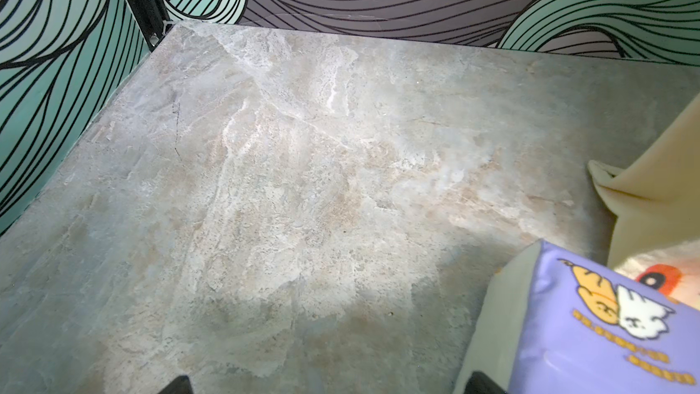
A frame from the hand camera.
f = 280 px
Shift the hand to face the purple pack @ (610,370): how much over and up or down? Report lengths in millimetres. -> right: 98 / up: 1
